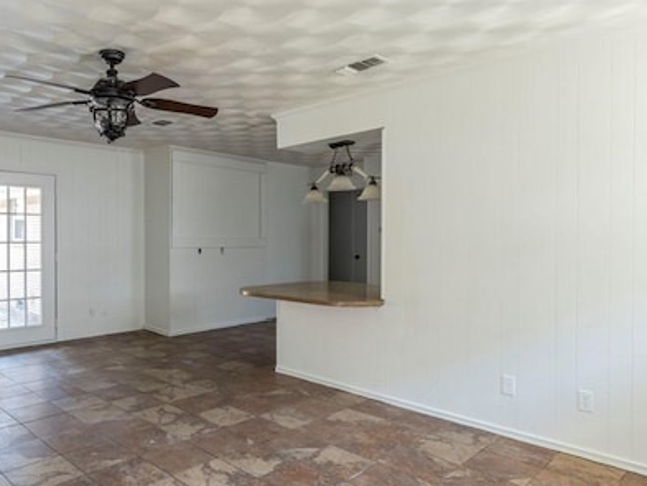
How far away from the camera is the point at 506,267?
11.4 ft

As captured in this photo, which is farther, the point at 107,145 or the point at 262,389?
the point at 107,145

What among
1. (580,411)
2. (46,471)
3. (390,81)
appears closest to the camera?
(46,471)

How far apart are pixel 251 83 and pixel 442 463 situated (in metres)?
2.84

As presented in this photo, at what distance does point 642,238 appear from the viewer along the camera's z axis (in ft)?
9.99

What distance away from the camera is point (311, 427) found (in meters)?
3.41

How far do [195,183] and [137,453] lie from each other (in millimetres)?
4139

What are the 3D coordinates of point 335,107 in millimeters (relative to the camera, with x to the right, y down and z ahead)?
(74, -1145, 4302)

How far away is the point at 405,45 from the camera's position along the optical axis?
316 cm

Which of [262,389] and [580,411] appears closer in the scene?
[580,411]

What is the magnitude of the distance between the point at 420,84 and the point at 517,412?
91.9 inches

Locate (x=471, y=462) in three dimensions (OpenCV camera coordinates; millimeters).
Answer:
(824, 1257, 3039)

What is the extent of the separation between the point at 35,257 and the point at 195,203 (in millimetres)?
2066

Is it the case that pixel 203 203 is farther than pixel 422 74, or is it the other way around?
pixel 203 203

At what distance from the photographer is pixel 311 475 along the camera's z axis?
107 inches

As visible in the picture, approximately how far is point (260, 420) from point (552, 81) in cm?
287

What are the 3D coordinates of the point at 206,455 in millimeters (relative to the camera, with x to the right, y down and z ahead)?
(-697, 1254, 2870)

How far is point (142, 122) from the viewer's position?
189 inches

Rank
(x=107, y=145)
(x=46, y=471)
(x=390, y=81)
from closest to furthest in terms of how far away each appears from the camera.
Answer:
(x=46, y=471)
(x=390, y=81)
(x=107, y=145)

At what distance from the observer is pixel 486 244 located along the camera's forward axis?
11.7 feet

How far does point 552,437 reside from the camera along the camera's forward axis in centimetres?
332

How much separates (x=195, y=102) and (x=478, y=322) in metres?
2.80

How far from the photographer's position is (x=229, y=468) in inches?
107
